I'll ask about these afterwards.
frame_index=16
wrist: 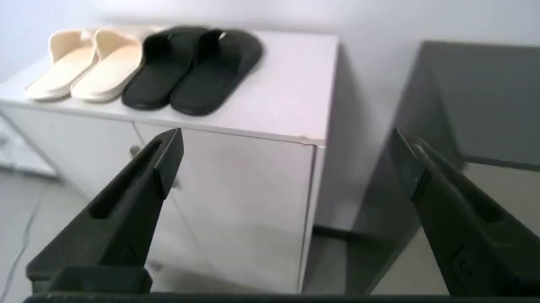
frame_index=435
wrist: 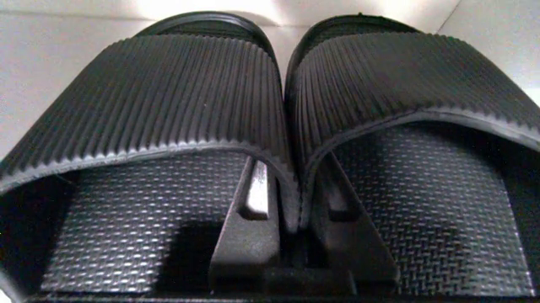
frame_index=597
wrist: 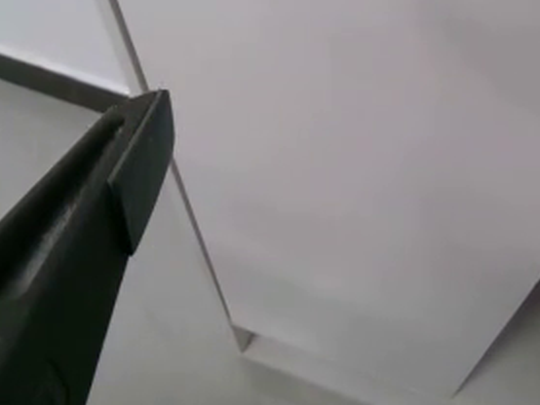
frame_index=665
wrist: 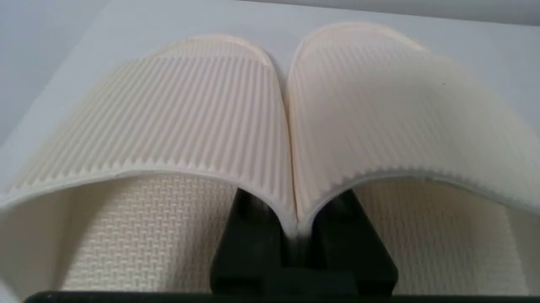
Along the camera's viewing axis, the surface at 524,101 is 169 mm out.
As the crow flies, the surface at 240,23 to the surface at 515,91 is 186 mm.
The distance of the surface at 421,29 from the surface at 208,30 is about 154 mm.
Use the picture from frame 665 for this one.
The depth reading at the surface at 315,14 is 198 mm.
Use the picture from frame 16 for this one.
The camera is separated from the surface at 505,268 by 61 mm.
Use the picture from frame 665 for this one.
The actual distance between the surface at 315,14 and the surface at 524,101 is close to 146 mm.
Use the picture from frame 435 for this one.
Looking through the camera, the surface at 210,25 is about 150 mm away.
